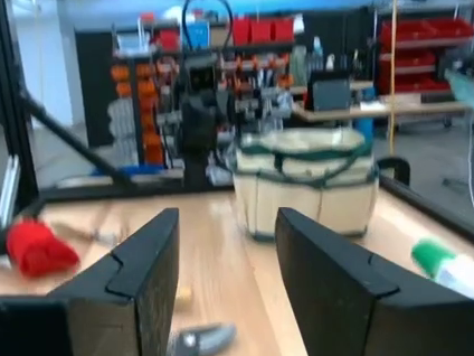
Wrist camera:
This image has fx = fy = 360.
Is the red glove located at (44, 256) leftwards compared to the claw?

yes

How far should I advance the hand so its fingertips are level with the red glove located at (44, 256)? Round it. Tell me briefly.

About 30 cm, forward only.

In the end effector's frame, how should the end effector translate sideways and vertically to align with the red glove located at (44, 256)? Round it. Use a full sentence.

Move the gripper 20 cm to the left and 23 cm down.

